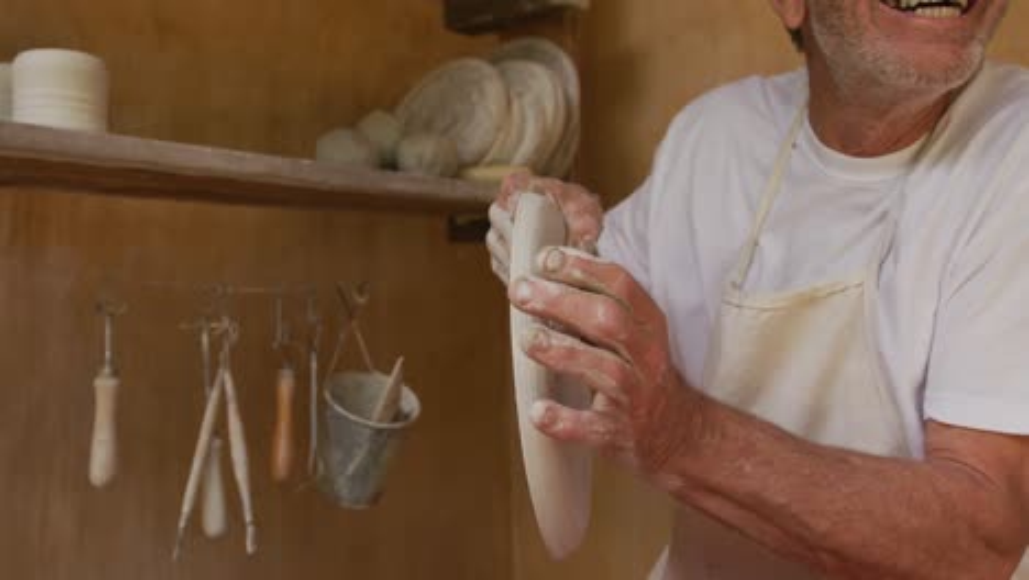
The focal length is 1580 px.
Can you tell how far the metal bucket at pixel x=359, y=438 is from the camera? 1.65 meters
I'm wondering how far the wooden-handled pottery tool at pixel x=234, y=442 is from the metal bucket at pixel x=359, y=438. 0.13 meters
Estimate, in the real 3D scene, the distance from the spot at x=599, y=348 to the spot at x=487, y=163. 0.64 meters
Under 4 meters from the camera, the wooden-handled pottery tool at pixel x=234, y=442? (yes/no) yes
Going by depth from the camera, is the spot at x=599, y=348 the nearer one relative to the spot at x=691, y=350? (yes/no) yes
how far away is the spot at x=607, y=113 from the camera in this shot 2.04 meters
